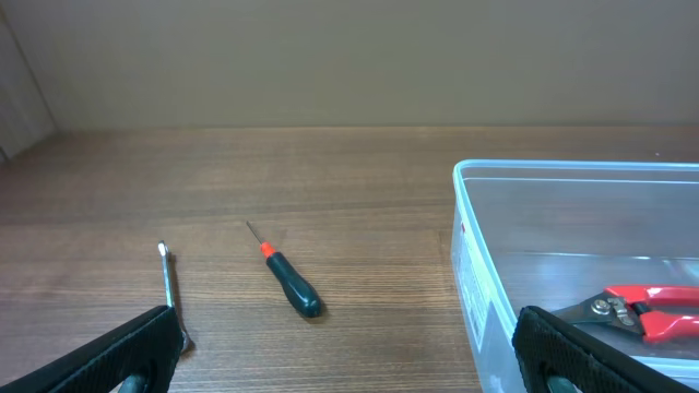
Which half of the picture (right or left) would you mask so that the part of the container at pixel <571, 227> disappears? right
After the wrist spins the camera 180 degrees about its viewing axis, where does the container at pixel <571, 227> appear, left or right? left
